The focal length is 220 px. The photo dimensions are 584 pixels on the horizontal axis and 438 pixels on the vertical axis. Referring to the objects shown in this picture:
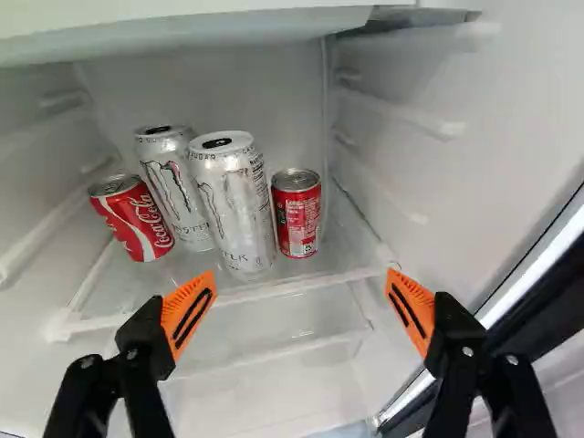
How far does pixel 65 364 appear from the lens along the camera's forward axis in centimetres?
22.8

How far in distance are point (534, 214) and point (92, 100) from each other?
20.53 inches

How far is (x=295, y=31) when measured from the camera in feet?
0.505

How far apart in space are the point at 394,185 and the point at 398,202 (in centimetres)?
2.0

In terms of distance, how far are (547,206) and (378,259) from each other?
0.183 meters

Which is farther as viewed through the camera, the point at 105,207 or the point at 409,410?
the point at 409,410

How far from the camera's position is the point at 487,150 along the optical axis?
0.480 ft

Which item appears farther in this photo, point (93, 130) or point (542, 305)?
point (93, 130)

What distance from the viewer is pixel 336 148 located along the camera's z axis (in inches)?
16.33

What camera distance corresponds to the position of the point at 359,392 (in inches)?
18.85

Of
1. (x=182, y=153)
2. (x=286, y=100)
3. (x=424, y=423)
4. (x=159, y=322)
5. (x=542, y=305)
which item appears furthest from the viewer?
(x=286, y=100)

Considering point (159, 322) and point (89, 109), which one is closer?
point (159, 322)

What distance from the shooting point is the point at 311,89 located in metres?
0.373

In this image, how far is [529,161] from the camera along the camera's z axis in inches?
4.88

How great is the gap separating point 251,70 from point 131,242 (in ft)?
1.001

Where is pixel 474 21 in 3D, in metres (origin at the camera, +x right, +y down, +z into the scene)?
(0.113, -0.136, 0.136)

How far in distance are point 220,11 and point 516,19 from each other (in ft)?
0.537

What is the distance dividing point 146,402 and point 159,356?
0.031 meters

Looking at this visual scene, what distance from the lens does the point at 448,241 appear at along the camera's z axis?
0.194 metres

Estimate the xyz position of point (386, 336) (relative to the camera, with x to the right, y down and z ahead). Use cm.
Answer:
(13.3, 16.8, 34.0)

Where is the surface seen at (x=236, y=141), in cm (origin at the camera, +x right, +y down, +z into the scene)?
(-5.6, -7.6, 18.8)

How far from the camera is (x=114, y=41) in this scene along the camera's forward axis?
0.128 metres

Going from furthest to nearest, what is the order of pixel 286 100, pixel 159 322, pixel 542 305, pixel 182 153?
pixel 286 100, pixel 182 153, pixel 542 305, pixel 159 322
